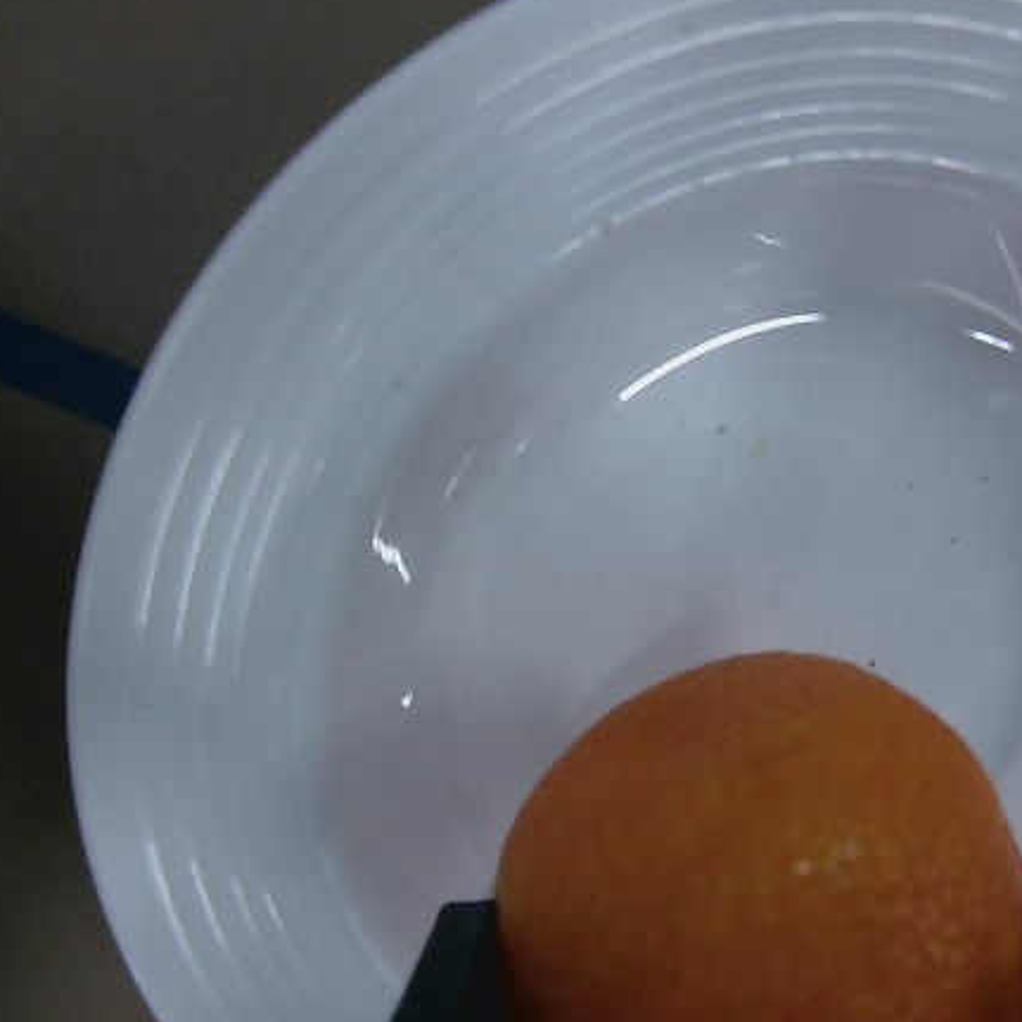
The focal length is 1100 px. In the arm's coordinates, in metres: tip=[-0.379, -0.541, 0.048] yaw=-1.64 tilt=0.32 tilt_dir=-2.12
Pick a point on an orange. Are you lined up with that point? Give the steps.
Orange: at (769, 895)
Spot straight below the gripper: (758, 951)
Gap right in the image ≈ -0.005 m
Gap up in the image ≈ 0.021 m
Image right, in the arm's axes = (cos(yaw), sin(yaw)) = (cos(-1.64), sin(-1.64)) = (-0.069, -0.998)
Image up, in the arm's axes = (-sin(yaw), cos(yaw)) = (0.998, -0.069)
Move = gap right × image right + gap up × image up = -0.005 × (-0.069, -0.998) + 0.021 × (0.998, -0.069) = (0.021, 0.004) m
New position = tip + move = (-0.379, -0.541) + (0.021, 0.004) = (-0.358, -0.537) m
Distance to move = √(0.021² + 0.004²) = 0.021 m
Lined up (within 0.02 m)? 0.021 ≥ 0.02, so no
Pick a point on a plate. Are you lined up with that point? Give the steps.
Plate: at (942, 337)
Spot straight below the gripper: (758, 951)
Gap right in the image ≈ 0.045 m
Gap up in the image ≈ 0.083 m
Image right, in the arm's axes = (cos(yaw), sin(yaw)) = (cos(-1.64), sin(-1.64)) = (-0.069, -0.998)
Image up, in the arm's axes = (-sin(yaw), cos(yaw)) = (0.998, -0.069)
Move = gap right × image right + gap up × image up = 0.045 × (-0.069, -0.998) + 0.083 × (0.998, -0.069) = (0.080, -0.051) m
New position = tip + move = (-0.379, -0.541) + (0.080, -0.051) = (-0.299, -0.592) m
Distance to move = √(0.080² + (-0.051)²) = 0.095 m
Lined up (within 0.02 m)? 0.095 ≥ 0.02, so no
